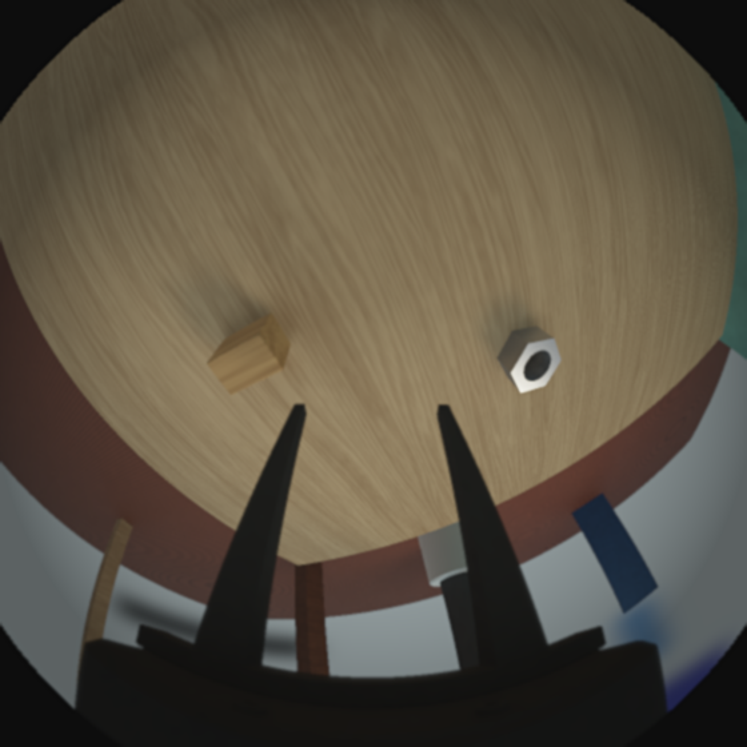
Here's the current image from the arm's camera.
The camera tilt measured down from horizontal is 57°.
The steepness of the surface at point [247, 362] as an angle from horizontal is 0°.
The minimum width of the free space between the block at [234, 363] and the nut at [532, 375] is 11 centimeters.
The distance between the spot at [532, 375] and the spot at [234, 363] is 16 centimeters.
